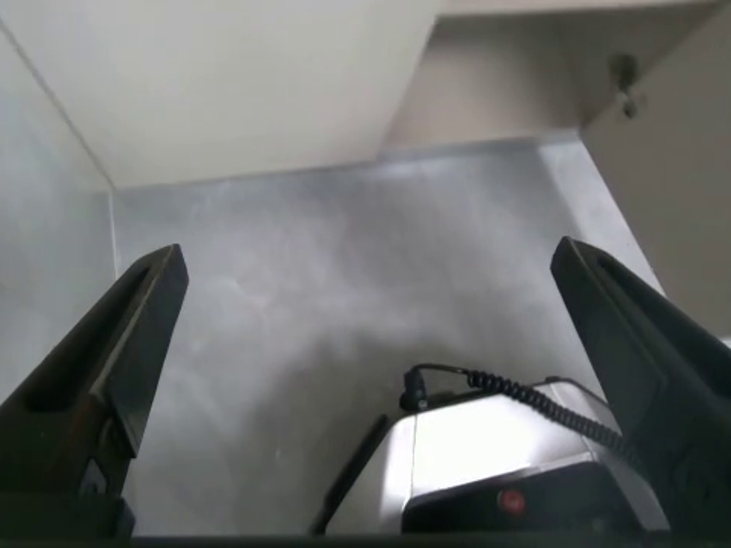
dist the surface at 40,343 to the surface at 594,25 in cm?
The real-world distance between the surface at 40,343 and the surface at 594,25 is approximately 88.8cm.
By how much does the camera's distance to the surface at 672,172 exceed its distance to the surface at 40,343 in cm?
The offset in depth of the surface at 672,172 relative to the surface at 40,343 is 28.4cm.
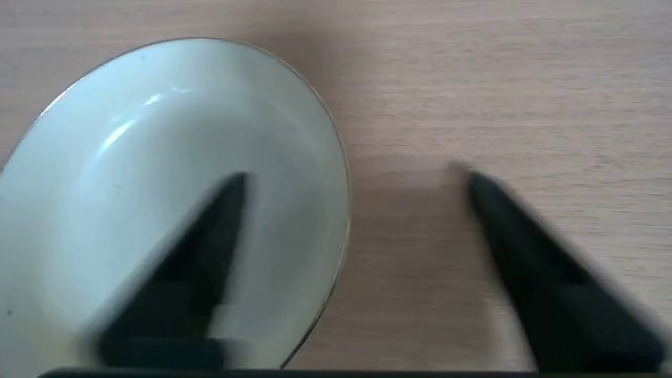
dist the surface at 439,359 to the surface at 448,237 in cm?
The real-world distance between the surface at 439,359 and the surface at 448,237 is approximately 4.1cm.
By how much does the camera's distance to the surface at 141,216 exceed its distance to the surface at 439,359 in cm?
The offset in depth of the surface at 141,216 relative to the surface at 439,359 is 3.1cm.
